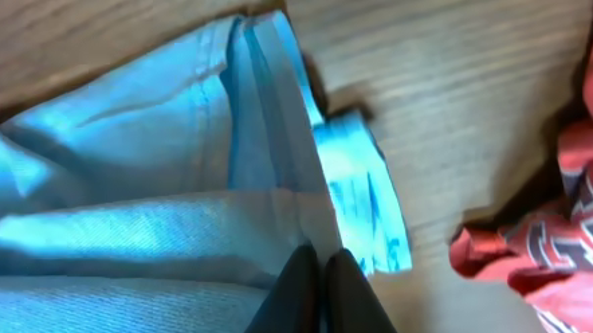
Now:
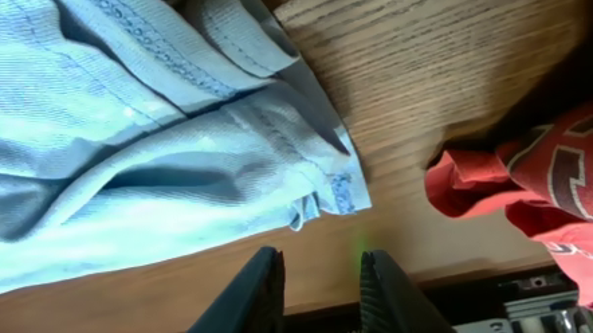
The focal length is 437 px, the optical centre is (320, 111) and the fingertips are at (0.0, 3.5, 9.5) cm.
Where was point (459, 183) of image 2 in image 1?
[473, 253]
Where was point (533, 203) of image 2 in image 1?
[526, 272]
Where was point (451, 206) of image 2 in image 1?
[467, 270]
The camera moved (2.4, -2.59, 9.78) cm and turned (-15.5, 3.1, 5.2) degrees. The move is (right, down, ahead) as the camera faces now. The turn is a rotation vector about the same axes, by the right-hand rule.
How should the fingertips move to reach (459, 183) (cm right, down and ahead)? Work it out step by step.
Same point in image 1: (473, 253)
Lens distortion: small
Corrected for the turn = (473, 253) rotated by (15.5, -3.1, -5.2) degrees = (447, 117)
Disparity in y = 117 − 183 = -66 px
Pixels from centre = 117 − 111 = 6 px
Depth = (focal length × move down − pixels from centre × move ahead) ÷ disparity = (437 × (-2.59) − 6 × 9.78) ÷ (-66) = (-1131.83 − 58.68) ÷ (-66) = -1190.51 ÷ (-66) = 18.0 cm
Right of the camera = (x − centre x) × depth ÷ focal length = (459 − 320) × 18.0 ÷ 437 = 5.7 cm
Down from the camera = (y − centre y) × depth ÷ focal length = (183 − 111) × 18.0 ÷ 437 = 3.0 cm
From the fingertips = (right, down, depth) − fingertips = (5.7, 3.0, 18.0) − (0.0, 3.5, 9.5) = (5.7, -0.5, 8.5) cm
Between the fingers? no
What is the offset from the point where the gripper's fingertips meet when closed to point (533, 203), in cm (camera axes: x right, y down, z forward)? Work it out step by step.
Same point in image 1: (526, 272)
Lens distortion: small
Corrected for the turn = (526, 272) rotated by (15.5, -3.1, -5.2) degrees = (495, 129)
Disparity in y = 129 − 203 = -74 px
Pixels from centre = 129 − 111 = 18 px
Depth = (focal length × move down − pixels from centre × move ahead) ÷ disparity = (437 × (-2.59) − 18 × 9.78) ÷ (-74) = (-1131.83 − 176.04) ÷ (-74) = -1307.87 ÷ (-74) = 17.7 cm
Right of the camera = (x − centre x) × depth ÷ focal length = (533 − 320) × 17.7 ÷ 437 = 8.6 cm
Down from the camera = (y − centre y) × depth ÷ focal length = (203 − 111) × 17.7 ÷ 437 = 3.7 cm
From the fingertips = (right, down, depth) − fingertips = (8.6, 3.7, 17.7) − (0.0, 3.5, 9.5) = (8.6, 0.2, 8.2) cm
Between the fingers? no
